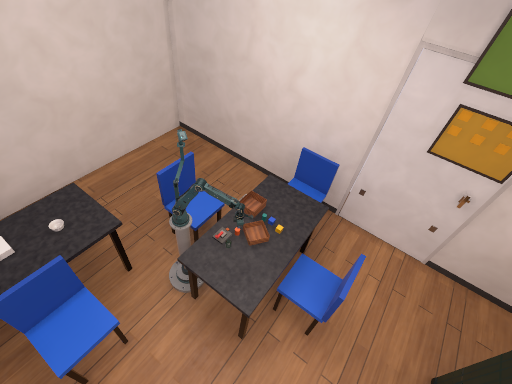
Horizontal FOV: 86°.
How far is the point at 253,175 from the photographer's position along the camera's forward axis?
13.124 feet

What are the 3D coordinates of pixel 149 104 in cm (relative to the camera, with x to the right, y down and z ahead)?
(-151.7, -124.6, 393.2)

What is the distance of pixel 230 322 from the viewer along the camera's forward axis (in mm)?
2573

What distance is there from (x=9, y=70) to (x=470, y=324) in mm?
5050

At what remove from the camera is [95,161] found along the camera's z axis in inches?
144.53

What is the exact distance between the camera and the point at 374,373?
7.909 ft

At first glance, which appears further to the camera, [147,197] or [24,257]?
[147,197]

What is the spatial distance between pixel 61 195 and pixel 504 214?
3.93 m

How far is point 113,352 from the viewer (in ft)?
7.58

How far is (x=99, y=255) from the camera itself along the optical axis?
9.486 feet

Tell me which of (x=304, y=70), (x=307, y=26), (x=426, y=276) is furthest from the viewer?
(x=426, y=276)

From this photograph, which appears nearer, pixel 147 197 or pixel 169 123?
pixel 147 197

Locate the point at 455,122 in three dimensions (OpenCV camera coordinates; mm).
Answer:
(1649, -575, 2282)

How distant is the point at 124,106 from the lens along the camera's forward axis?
362.1 centimetres

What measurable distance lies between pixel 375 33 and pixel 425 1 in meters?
0.38

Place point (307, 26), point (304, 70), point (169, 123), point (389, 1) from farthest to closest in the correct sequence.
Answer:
point (169, 123)
point (304, 70)
point (307, 26)
point (389, 1)

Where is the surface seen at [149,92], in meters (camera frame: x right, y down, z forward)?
(-1.479, -1.381, 3.832)

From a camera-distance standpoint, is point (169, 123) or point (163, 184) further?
point (169, 123)

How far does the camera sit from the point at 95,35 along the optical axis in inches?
115.12

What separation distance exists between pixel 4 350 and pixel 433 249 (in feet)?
13.59

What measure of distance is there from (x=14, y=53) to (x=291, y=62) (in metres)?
2.56

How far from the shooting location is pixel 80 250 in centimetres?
209.3

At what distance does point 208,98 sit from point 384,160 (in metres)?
2.46
